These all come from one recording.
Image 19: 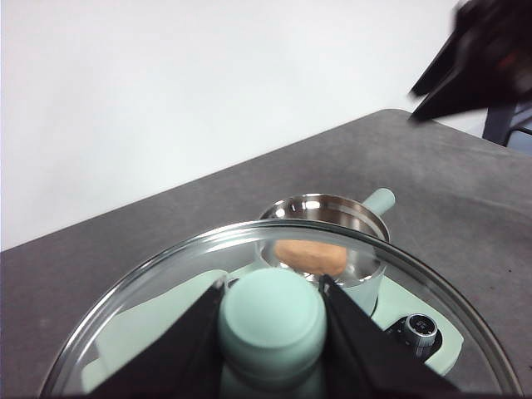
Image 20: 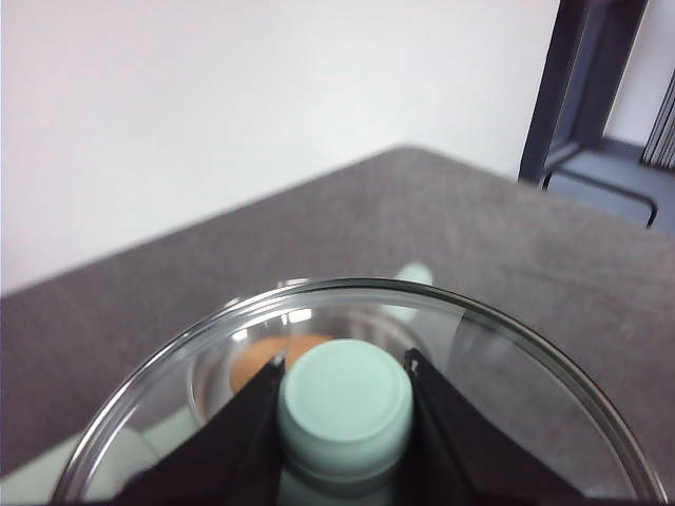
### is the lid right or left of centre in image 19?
Left.

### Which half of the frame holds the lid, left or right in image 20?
Right.

